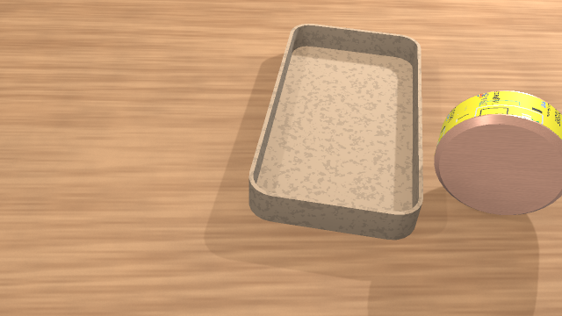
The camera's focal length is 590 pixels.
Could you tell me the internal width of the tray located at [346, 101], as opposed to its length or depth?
4.3 inches
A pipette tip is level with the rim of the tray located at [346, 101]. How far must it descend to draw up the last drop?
0.9 inches
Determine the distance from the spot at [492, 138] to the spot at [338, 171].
4.4 inches
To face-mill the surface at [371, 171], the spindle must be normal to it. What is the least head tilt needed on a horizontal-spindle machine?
90°
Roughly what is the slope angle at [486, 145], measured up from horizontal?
90°
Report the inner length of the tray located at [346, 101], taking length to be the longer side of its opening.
8.4 inches
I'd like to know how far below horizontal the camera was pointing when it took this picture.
43°
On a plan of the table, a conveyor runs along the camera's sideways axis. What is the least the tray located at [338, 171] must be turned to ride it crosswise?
7°
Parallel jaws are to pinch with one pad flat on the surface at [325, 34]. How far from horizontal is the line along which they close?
0°
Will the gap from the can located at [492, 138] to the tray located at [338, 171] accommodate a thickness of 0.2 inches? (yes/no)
yes
